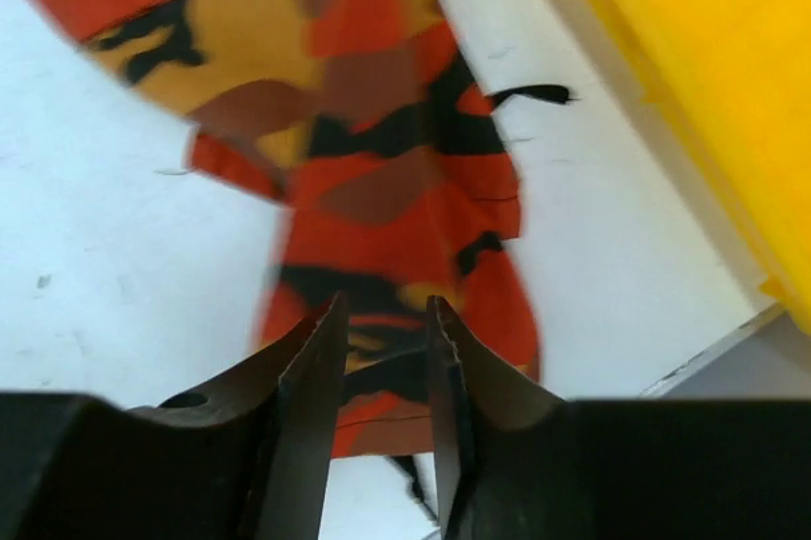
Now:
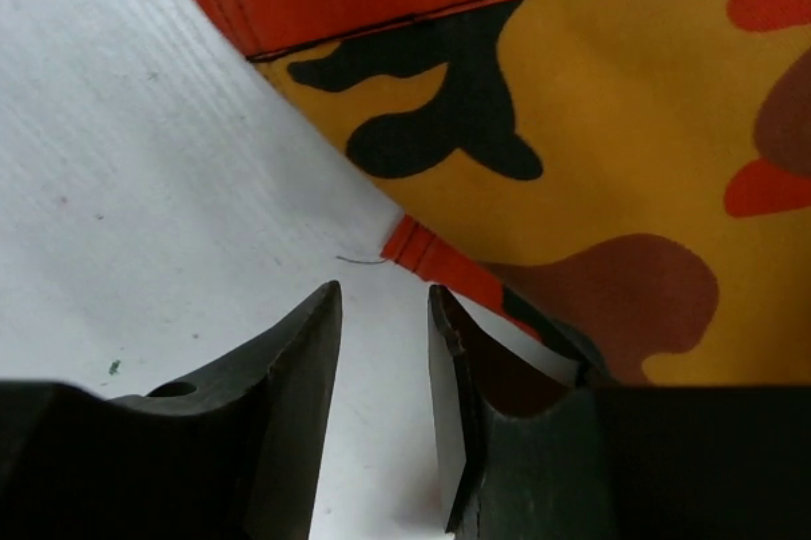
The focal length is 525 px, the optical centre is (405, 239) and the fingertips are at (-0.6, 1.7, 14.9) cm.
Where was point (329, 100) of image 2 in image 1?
[113, 54]
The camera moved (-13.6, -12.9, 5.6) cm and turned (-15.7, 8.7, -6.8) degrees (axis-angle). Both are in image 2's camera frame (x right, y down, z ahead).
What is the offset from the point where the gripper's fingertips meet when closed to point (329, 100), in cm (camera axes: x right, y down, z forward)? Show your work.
In image 1: (113, 54)
Lens distortion: small
With the camera's turn undone = (113, 54) rotated by (15.7, -8.7, 6.8) degrees = (-26, -218)
Parallax in x = -26 - 329 = -355 px
Pixels from centre = -26 - 405 = -431 px
Depth = (focal length * move right - pixels from centre * move ahead) / parallax = (525 * (-13.6) - (-431) * 5.6) / (-355) = (-7140 - (-2413.6)) / (-355) = -4726.4 / (-355) = 13.3 cm
Right of the camera = (x - centre x) * depth / focal length = (329 - 405) * 13.3 / 525 = -1.9 cm
Down from the camera = (y - centre y) * depth / focal length = (100 - 239) * 13.3 / 525 = -3.5 cm
Offset = (right, down, depth) - fingertips = (-1.9, -3.5, 13.3) - (-0.6, 1.7, 14.9) = (-1.3, -5.2, -1.6) cm
If I closed now, would that point be between the fingertips? no
